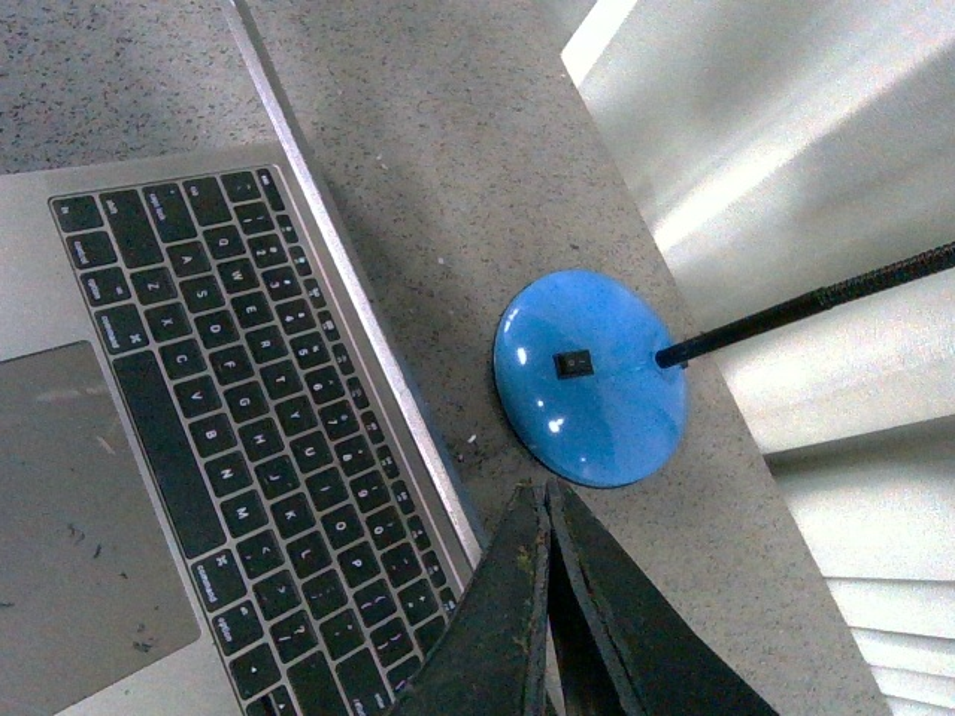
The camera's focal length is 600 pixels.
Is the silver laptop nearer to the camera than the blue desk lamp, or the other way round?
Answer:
the silver laptop
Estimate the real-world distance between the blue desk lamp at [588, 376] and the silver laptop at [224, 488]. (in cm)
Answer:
20.2 cm
